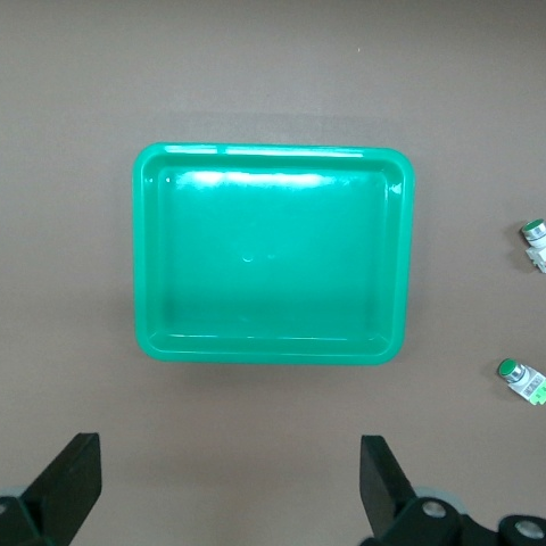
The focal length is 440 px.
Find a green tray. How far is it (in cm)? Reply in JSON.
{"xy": [272, 270], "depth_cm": 55.6}
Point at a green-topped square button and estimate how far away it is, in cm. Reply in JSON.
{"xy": [524, 381], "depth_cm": 55.6}
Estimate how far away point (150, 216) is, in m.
0.532
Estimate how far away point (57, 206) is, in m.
0.544
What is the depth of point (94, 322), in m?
0.566
